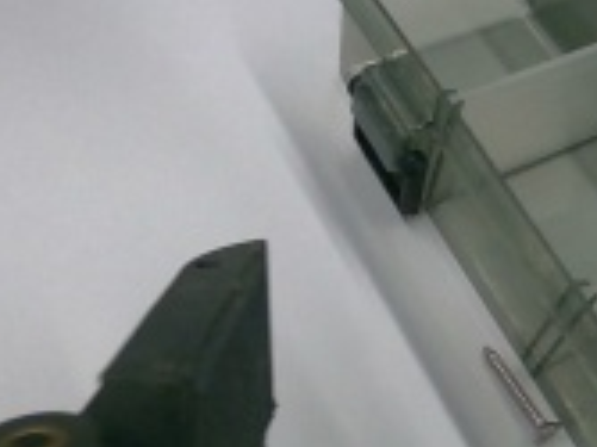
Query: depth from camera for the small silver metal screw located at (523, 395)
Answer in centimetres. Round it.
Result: approximately 17cm
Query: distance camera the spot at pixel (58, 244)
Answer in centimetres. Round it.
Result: approximately 19cm
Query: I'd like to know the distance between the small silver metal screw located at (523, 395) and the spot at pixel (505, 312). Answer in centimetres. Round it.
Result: approximately 2cm
